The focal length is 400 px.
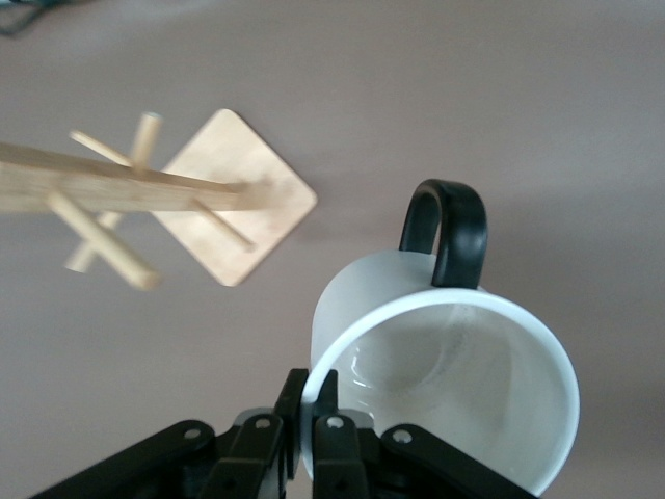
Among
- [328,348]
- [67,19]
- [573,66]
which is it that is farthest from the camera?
[67,19]

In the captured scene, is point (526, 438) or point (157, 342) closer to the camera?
point (526, 438)

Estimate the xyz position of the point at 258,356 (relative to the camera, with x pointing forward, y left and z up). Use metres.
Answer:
(0.521, 0.101, -0.132)

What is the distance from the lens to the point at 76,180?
0.210 m

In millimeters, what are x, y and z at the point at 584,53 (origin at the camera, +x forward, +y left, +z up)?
(455, -283, 228)

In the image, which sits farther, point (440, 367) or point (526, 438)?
point (440, 367)

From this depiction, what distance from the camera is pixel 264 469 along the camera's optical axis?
0.092 meters

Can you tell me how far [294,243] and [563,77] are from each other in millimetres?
369

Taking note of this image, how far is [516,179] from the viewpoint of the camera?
1.557 feet

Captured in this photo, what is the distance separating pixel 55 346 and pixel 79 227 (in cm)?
46.2

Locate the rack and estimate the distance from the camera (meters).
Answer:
[223,198], 0.447 meters

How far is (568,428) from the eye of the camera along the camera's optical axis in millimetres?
143

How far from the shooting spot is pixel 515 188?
1.561 feet

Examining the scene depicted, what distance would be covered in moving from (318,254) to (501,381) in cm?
33.7

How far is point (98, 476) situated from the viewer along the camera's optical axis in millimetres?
93

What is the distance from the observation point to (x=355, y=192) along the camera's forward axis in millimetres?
490

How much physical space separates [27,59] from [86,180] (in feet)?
1.414

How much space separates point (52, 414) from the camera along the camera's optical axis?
0.552 metres
